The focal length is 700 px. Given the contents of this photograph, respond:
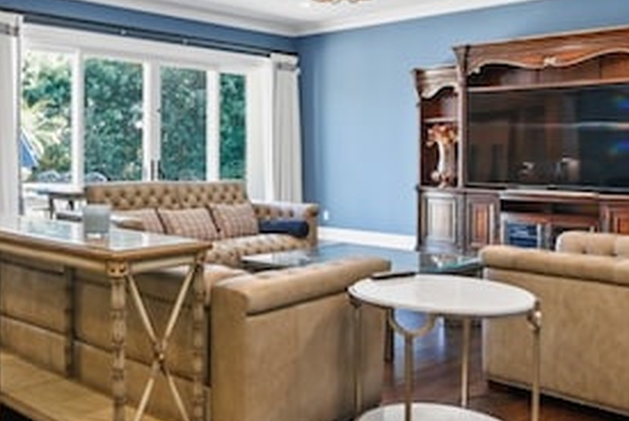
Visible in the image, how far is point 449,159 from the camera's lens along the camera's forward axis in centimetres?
804

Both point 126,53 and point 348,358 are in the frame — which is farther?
point 126,53

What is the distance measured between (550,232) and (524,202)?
14.4 inches

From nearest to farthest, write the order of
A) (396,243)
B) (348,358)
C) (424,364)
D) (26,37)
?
(348,358)
(424,364)
(26,37)
(396,243)

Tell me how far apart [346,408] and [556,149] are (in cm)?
497

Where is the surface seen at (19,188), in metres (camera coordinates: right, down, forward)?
(-2.86, -0.21, 6.39)

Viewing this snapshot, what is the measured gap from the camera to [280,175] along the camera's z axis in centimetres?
905

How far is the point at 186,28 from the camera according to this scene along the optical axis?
8049mm

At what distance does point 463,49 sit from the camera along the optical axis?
7.50 meters

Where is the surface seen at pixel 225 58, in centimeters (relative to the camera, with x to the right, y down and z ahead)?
(-115, -192, 860)

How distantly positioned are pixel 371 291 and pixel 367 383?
2.04 ft

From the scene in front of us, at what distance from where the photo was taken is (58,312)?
308 centimetres

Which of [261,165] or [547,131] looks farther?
[261,165]

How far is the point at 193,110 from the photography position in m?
8.51

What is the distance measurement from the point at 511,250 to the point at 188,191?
3.51 meters

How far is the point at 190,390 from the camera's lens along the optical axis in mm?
2675

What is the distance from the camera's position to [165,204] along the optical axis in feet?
20.3

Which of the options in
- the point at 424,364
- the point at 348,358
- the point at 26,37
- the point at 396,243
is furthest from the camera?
the point at 396,243

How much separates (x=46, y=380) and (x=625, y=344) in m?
2.56

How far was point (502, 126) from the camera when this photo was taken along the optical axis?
754cm

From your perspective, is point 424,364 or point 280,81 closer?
point 424,364

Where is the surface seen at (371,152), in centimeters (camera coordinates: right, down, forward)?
(67, -75, 892)

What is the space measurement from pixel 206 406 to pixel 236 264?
2.64 meters
